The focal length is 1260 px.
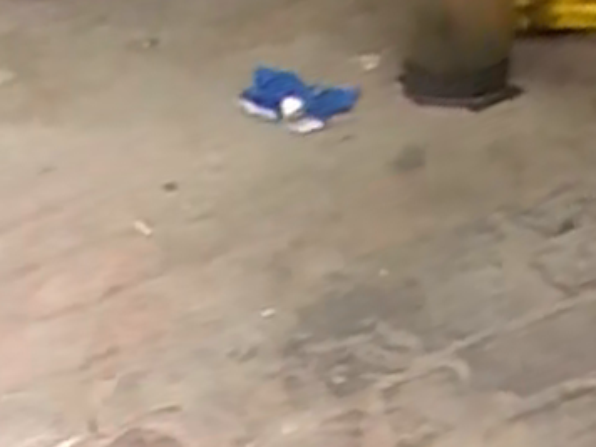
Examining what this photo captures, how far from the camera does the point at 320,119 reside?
184.2 centimetres

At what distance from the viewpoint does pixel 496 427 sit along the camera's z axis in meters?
1.22

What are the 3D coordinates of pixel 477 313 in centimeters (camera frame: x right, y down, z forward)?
(19.8, 10.0, 138.9)

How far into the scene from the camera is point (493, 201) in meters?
1.54

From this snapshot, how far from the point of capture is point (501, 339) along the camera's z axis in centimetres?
133.3

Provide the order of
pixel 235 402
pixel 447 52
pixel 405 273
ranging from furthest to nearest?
pixel 447 52, pixel 405 273, pixel 235 402

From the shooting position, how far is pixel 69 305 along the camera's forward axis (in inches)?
59.39

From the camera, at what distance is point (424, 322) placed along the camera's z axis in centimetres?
140.3

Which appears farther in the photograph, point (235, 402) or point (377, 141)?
point (377, 141)

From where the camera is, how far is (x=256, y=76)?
1.91 m

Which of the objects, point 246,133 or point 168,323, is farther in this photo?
point 246,133

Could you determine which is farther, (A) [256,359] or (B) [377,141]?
(B) [377,141]

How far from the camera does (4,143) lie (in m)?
1.99

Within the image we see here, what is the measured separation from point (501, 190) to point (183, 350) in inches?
18.10

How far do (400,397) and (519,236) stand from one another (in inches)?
11.97

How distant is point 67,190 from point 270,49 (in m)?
0.45

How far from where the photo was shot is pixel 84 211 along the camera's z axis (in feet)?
5.48

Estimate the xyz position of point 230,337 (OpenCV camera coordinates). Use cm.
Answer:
(-7.5, 12.6, 138.4)

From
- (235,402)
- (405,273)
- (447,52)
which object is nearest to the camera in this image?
(235,402)

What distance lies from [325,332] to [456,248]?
20.8 centimetres

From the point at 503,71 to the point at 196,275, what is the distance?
0.56 meters

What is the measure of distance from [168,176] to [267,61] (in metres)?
0.33

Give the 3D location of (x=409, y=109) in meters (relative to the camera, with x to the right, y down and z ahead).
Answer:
(0.158, -0.161, 1.799)
